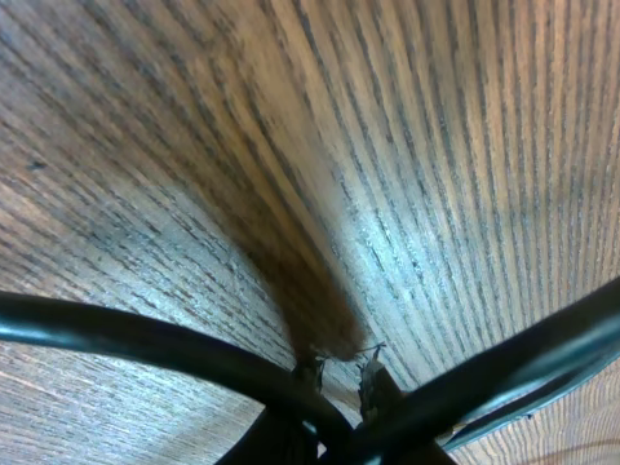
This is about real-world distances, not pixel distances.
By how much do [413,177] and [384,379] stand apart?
4.0 cm

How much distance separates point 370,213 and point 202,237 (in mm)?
27

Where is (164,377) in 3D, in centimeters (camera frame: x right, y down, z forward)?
(-2.9, 2.9, 8.7)

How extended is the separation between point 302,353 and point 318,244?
3.2 centimetres

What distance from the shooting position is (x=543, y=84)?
0.06 metres

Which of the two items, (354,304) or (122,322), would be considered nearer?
(122,322)

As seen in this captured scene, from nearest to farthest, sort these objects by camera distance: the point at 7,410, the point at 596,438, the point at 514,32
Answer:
1. the point at 514,32
2. the point at 7,410
3. the point at 596,438

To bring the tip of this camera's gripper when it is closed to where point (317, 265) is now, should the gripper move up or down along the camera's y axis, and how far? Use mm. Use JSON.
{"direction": "up", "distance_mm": 28}

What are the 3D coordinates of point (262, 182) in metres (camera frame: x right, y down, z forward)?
(-0.007, -0.007, 0.062)

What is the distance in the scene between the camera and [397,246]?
3.02 inches

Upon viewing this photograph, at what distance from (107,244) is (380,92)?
0.04 meters

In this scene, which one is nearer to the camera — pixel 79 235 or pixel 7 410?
pixel 79 235

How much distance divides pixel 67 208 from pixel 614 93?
85 millimetres

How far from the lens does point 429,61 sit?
0.06m

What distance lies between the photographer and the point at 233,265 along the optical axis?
2.79 inches

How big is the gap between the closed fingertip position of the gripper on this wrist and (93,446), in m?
0.06

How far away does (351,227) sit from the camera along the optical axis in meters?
0.07

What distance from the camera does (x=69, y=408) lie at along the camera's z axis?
0.09m

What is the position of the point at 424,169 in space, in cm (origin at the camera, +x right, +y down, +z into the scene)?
(1.9, -1.0, 6.7)

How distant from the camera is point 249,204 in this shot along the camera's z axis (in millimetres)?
64

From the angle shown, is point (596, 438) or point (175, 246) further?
point (596, 438)

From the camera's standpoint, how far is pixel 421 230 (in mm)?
76

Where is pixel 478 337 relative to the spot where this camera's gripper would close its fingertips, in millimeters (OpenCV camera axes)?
(37, -7, 11)

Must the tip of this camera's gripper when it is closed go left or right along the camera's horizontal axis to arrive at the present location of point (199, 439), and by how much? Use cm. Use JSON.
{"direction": "left", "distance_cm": 3.4}

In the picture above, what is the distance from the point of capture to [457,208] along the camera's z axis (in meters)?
0.07

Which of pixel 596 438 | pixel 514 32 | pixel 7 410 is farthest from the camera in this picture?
pixel 596 438

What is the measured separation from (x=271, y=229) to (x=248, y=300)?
0.055 feet
